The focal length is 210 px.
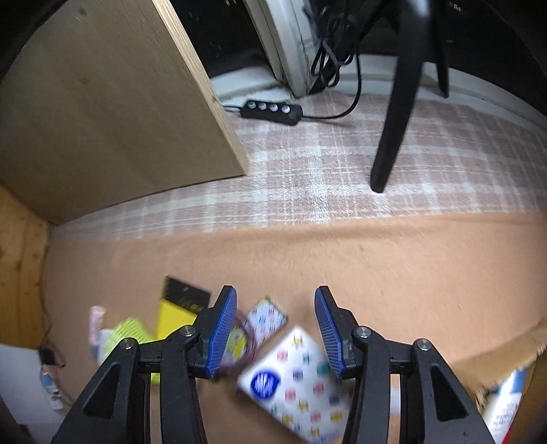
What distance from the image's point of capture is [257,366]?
0.11 metres

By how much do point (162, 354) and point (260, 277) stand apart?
3.95 inches

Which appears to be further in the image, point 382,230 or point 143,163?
point 143,163

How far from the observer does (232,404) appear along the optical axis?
0.434 ft

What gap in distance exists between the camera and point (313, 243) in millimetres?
152

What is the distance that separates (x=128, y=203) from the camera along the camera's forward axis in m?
0.23

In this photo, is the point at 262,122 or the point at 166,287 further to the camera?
the point at 262,122

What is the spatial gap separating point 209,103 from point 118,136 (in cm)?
9.9

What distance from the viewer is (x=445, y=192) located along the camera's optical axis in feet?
0.44

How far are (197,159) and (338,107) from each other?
0.491 feet

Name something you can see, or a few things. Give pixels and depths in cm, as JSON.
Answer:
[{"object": "white patterned tissue pack", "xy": [301, 379], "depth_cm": 10.0}, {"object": "smaller patterned packet", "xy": [267, 319], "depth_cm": 13.6}]

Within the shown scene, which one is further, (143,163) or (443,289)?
(143,163)

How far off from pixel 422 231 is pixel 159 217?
0.25m

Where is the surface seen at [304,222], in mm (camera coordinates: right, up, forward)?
(23, 11, 159)

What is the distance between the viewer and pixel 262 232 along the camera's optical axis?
0.540 ft

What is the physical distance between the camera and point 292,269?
0.495 feet

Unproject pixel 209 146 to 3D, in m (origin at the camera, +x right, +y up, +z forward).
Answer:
(-0.053, 0.074, 0.156)

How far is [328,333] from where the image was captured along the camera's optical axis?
87 mm
